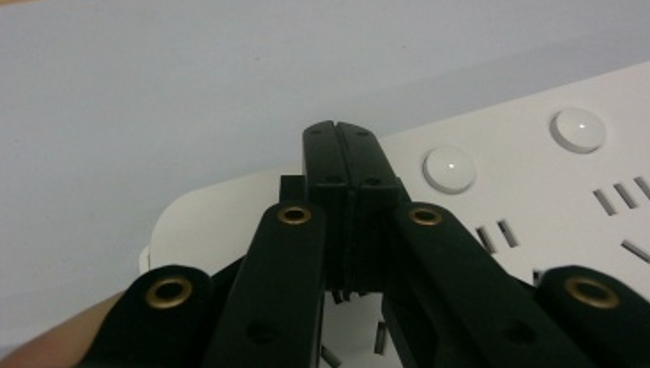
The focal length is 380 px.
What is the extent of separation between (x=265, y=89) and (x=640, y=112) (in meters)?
0.13

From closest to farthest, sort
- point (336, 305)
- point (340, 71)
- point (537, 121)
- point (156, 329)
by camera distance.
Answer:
1. point (156, 329)
2. point (336, 305)
3. point (537, 121)
4. point (340, 71)

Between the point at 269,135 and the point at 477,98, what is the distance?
0.290 ft

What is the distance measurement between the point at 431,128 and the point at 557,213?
0.04 m

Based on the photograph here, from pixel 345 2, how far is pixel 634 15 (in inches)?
5.24

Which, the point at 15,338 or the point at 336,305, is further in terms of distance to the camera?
the point at 15,338

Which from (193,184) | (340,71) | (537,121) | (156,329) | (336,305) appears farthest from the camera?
(340,71)

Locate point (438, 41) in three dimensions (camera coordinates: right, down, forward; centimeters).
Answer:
(5.2, -6.5, 17.6)

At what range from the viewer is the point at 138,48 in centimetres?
17.6

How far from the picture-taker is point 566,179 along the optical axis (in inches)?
4.34

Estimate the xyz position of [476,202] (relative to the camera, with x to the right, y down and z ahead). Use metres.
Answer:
(0.041, 0.005, 0.107)

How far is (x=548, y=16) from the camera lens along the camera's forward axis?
0.18 meters

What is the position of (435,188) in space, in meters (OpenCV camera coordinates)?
(0.031, 0.001, 0.109)

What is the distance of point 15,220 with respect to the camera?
13.8 centimetres

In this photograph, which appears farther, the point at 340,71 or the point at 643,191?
the point at 340,71

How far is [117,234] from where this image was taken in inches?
5.37

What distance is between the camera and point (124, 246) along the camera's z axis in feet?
0.44

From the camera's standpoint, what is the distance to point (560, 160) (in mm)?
113

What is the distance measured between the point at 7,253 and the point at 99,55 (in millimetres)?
96

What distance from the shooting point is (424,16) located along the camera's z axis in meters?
0.18

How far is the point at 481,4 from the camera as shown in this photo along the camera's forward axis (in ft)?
0.61

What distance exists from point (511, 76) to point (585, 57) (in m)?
0.04

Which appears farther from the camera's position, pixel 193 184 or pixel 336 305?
pixel 193 184
